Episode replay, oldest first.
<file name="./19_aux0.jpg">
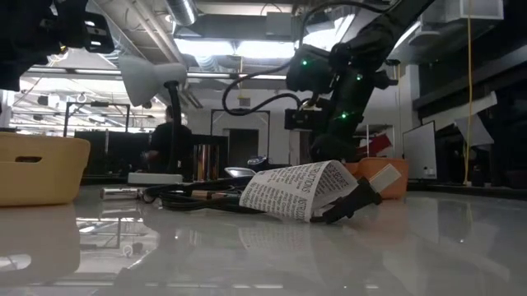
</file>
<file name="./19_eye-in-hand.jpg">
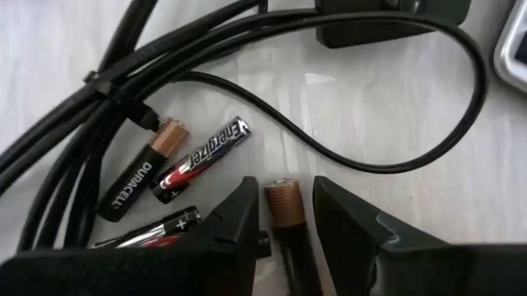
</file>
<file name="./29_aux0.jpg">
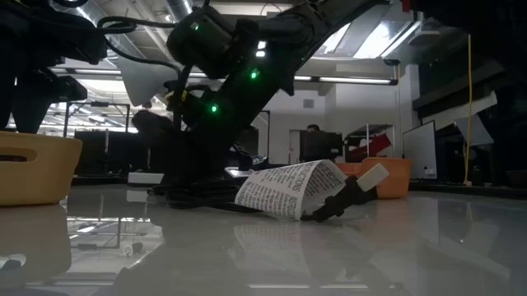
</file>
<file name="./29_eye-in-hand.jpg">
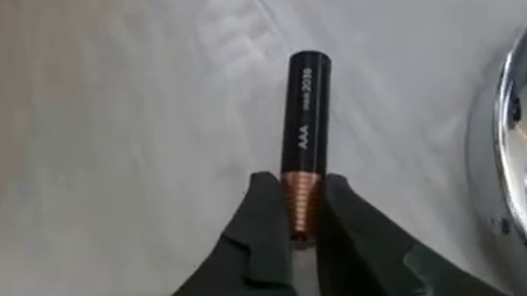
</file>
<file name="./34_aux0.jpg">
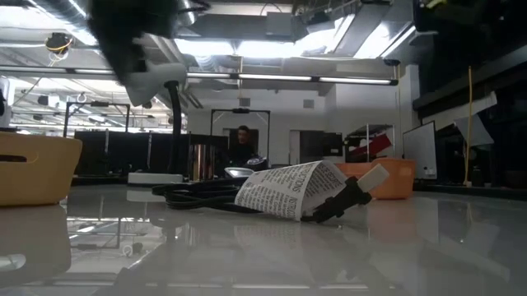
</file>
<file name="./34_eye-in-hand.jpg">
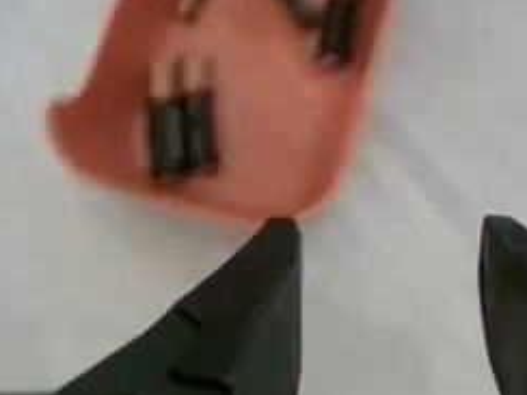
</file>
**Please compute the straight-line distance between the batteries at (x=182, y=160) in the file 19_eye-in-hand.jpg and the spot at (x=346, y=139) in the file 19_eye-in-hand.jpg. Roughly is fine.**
Approximately 7 cm

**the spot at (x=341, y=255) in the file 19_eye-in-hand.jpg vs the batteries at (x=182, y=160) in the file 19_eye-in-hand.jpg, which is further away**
The batteries at (x=182, y=160) in the file 19_eye-in-hand.jpg

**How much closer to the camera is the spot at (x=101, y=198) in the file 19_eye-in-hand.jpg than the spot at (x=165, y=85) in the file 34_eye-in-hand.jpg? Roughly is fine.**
19 cm

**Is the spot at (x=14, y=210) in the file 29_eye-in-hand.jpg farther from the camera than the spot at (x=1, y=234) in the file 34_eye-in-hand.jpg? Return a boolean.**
False

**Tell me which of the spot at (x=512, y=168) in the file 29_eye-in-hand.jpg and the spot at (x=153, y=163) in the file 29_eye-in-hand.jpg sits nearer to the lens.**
The spot at (x=512, y=168) in the file 29_eye-in-hand.jpg

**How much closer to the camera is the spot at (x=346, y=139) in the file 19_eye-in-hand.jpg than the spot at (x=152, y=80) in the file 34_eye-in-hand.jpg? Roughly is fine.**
18 cm

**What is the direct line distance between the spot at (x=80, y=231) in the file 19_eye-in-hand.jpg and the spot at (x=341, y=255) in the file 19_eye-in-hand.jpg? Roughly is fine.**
Approximately 9 cm

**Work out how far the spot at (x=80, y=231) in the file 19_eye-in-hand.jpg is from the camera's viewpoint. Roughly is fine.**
Approximately 10 cm

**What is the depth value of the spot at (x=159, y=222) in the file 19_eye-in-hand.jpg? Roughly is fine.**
Approximately 10 cm

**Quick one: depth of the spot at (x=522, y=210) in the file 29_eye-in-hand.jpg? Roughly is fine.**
Approximately 10 cm

